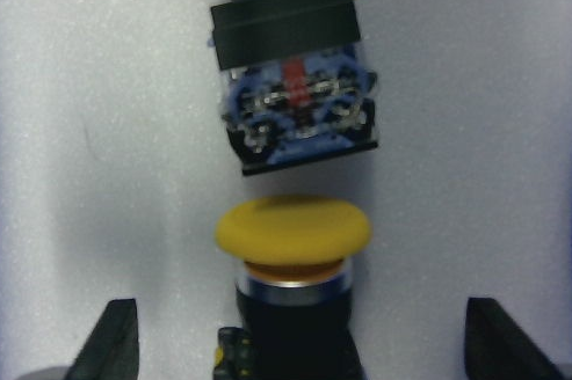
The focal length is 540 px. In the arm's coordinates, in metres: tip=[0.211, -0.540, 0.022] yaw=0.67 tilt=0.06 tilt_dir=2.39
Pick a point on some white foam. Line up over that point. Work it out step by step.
White foam: at (114, 167)
Going straight down, the gripper lands at: (307, 309)
Gap right in the image ≈ -0.054 m
Gap up in the image ≈ 0.044 m
Image right, in the arm's axes = (cos(yaw), sin(yaw)) = (cos(0.67), sin(0.67)) = (0.784, 0.621)
Image up, in the arm's axes = (-sin(yaw), cos(yaw)) = (-0.621, 0.784)
Move = gap right * image right + gap up * image up = -0.054 * (0.784, 0.621) + 0.044 * (-0.621, 0.784) = (-0.070, 0.001) m
Goal = tip + move = (0.211, -0.540) + (-0.070, 0.001) = (0.141, -0.539) m
Length of the move = sqrt((-0.070)^2 + 0.001^2) = 0.070 m
Lined up before moving (within 0.02 m)? 0.070 >= 0.02, so no
